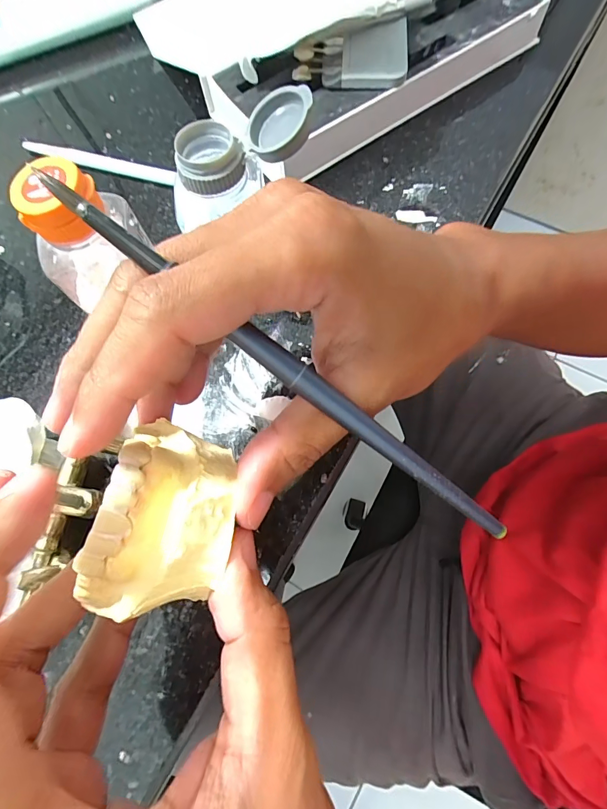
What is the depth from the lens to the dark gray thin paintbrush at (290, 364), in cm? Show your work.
Edge pixels: (33, 168), (498, 538)
Real size across the view ≈ 17.3 cm
Apparent size = √((498 − 33)² + (538 − 168)²) = 594 px
Focal length ≈ 390 px
Distance from the camera = focal length × real size ÷ apparent size = 390 × 17.3 ÷ 594 = 11.4 cm
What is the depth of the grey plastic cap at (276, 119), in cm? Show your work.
Edge pixels: (280, 87), (280, 162)
Real size across the view ≈ 3.1 cm
Apparent size = 162 − 87 = 75 px
Distance from the camera = focal length × real size ÷ apparent size = 390 × 3.1 ÷ 75 = 16.1 cm
